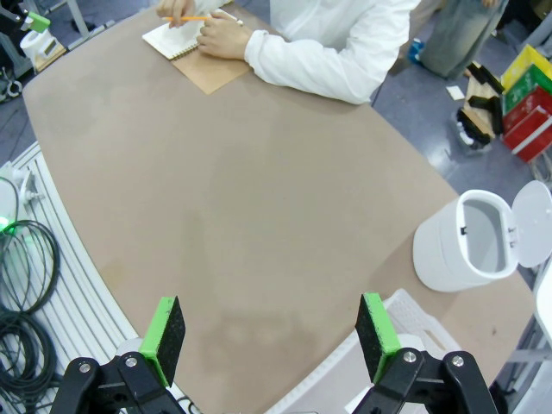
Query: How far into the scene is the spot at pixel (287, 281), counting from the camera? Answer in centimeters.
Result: Roughly 47.2 centimeters.
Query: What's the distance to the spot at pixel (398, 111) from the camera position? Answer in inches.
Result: Approximately 69.1 inches.
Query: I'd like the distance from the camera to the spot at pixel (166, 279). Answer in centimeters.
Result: Close to 45.7 centimeters.
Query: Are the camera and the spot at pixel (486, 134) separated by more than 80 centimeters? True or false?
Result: true
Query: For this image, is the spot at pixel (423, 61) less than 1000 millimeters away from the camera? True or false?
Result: false
